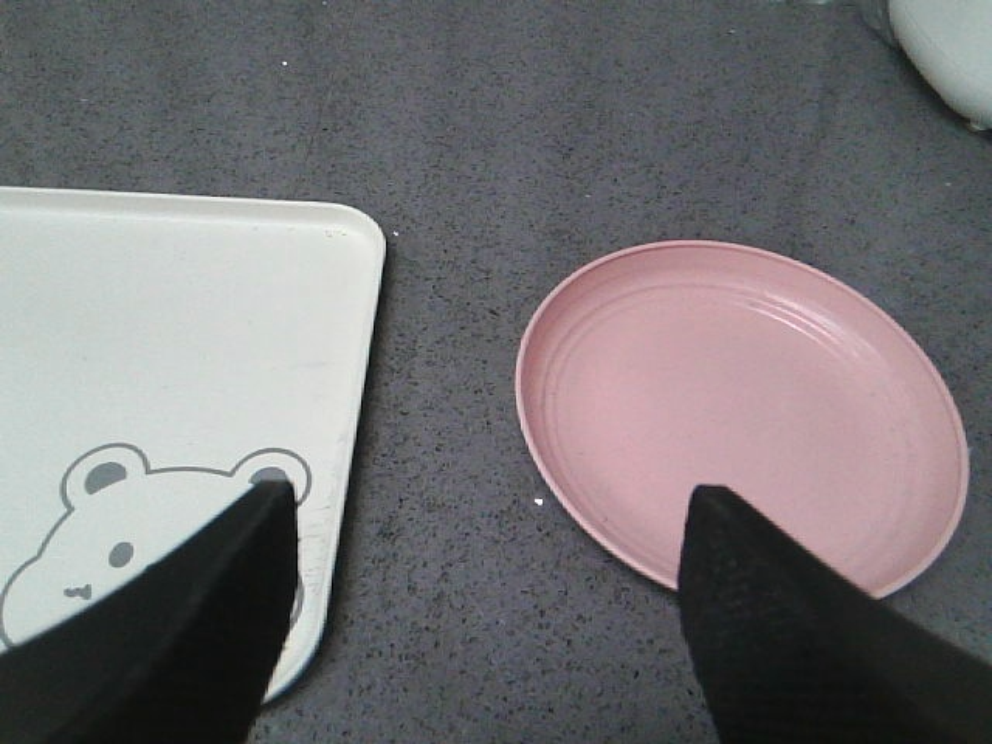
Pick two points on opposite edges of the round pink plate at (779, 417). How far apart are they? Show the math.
Real size ≈ 19.5 cm
Edges: (518, 406), (961, 426)
Size in pixels = √((961 − 518)² + (426 − 406)²) = 443 px
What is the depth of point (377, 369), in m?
0.379
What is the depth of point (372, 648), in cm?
29.5
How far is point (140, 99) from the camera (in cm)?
51.1
